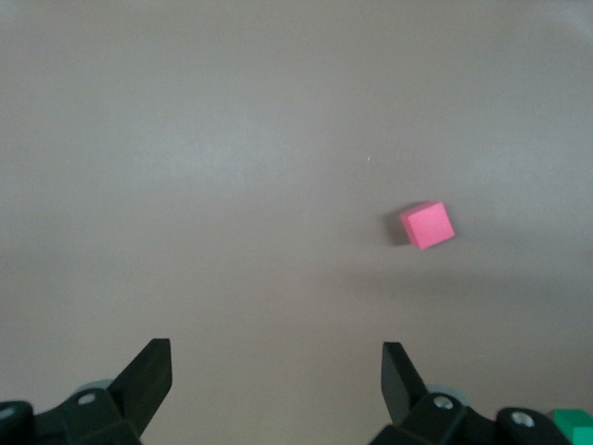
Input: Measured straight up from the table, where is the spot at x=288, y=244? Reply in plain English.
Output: It's 0.0 cm up.
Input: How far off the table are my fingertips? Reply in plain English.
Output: The drop is 49.2 cm.
